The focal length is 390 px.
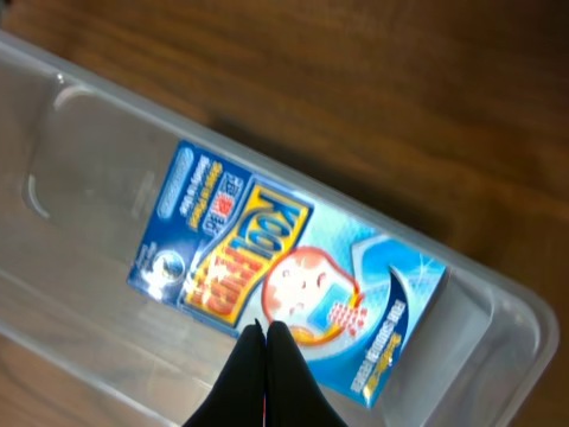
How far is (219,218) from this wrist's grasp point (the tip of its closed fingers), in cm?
13.9

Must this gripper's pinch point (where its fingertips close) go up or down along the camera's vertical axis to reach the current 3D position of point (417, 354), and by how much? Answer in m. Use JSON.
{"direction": "down", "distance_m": 0.060}

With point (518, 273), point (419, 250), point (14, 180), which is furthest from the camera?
point (14, 180)

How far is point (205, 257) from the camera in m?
0.230

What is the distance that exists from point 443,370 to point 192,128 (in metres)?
0.234

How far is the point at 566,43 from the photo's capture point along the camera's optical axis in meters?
0.226

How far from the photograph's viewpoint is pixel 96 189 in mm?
269

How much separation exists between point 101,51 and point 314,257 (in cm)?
19.8

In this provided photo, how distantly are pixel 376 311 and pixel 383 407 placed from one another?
0.313 ft

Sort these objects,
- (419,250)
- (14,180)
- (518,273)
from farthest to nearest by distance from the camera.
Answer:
1. (14,180)
2. (518,273)
3. (419,250)

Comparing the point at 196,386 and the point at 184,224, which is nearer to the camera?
the point at 184,224

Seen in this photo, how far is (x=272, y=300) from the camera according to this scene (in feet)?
0.749

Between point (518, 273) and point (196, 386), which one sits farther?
point (196, 386)

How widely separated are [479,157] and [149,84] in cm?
21.6

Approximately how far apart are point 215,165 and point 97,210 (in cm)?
11.0

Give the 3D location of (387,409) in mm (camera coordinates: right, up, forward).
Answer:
(71, -137, 272)

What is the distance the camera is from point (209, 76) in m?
0.248

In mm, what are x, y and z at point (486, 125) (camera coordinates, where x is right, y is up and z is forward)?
(122, 53, 237)

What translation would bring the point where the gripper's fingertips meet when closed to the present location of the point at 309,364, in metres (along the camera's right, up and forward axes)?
(0.020, -0.056, 0.136)

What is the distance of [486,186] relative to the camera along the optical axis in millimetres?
243

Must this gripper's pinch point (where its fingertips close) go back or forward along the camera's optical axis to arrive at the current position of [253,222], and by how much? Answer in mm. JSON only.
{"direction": "forward", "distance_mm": 130}

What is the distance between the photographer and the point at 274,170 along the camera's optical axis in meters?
0.252

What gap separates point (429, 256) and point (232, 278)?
0.372 feet

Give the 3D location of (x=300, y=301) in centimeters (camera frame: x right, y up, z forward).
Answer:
(0.9, -5.2, 22.7)

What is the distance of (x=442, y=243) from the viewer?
0.251 metres

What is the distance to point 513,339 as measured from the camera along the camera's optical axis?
0.255m

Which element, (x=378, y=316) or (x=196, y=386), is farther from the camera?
(x=196, y=386)
